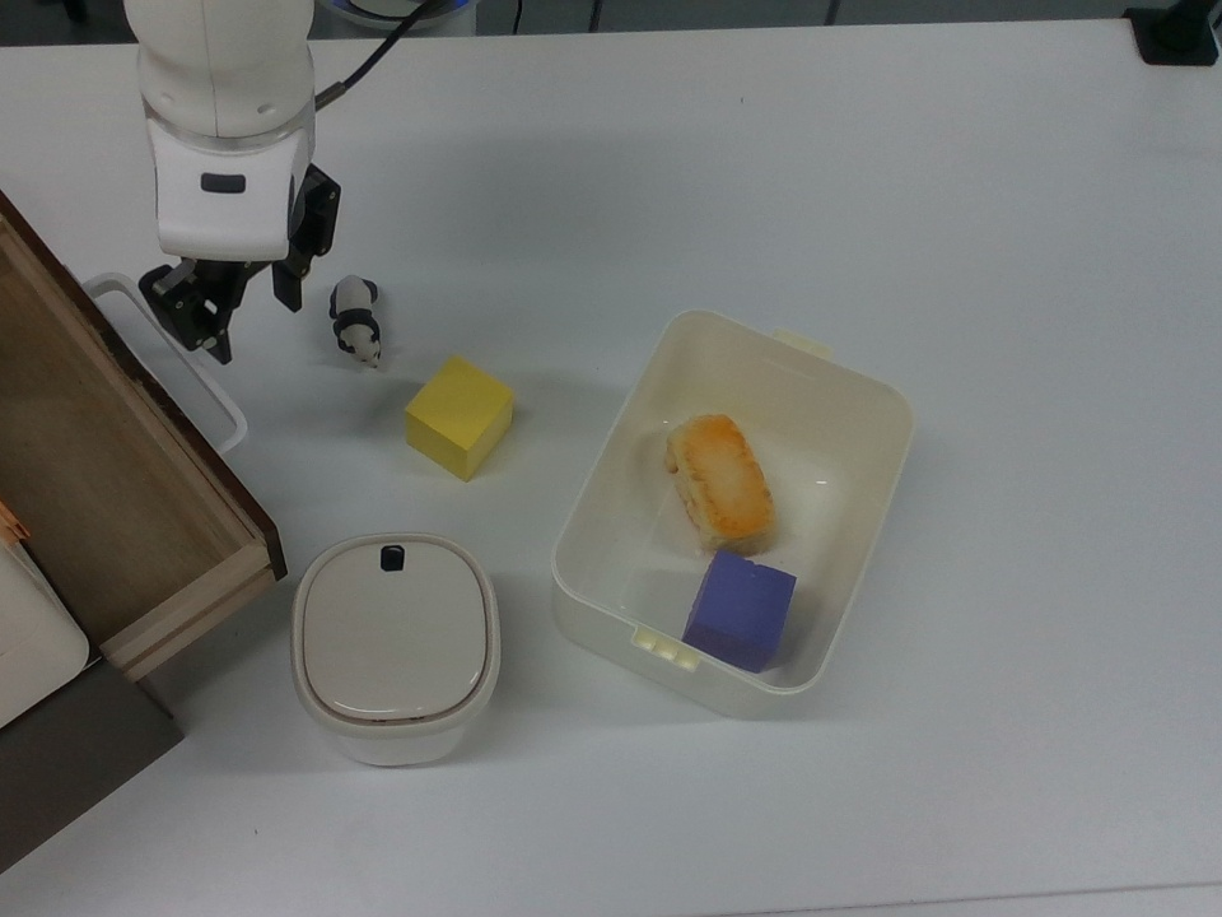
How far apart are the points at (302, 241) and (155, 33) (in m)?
0.246
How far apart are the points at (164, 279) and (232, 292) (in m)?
0.043
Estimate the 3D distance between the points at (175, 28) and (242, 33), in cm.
2.9
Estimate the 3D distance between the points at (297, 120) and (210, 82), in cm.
5.5
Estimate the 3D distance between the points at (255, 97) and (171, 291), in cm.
15.6
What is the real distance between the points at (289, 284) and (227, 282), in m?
0.082
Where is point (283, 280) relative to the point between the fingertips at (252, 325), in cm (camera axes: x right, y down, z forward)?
2.2, -2.9, -0.7
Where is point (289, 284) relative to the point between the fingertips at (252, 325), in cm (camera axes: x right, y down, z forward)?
2.7, -2.6, -0.9
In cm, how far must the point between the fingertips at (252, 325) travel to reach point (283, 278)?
3.9
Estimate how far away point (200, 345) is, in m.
0.745
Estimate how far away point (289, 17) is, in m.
0.509
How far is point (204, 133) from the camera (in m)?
0.554
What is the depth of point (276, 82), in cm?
54.2
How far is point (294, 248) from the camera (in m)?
0.710
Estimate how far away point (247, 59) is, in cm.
51.3
